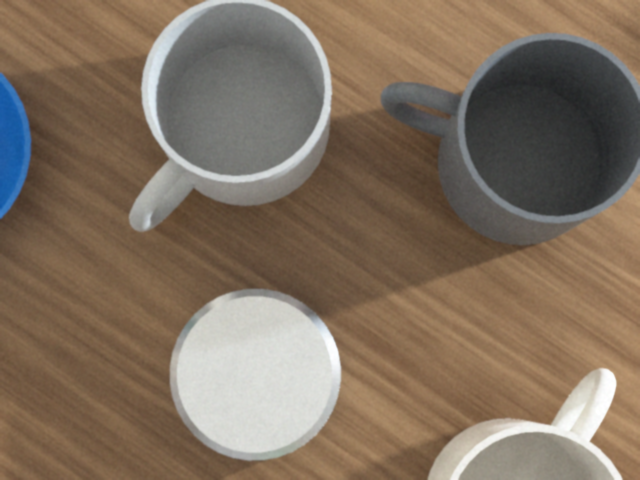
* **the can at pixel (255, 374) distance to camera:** 25 inches
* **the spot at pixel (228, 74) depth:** 27 inches
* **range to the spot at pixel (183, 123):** 27 inches
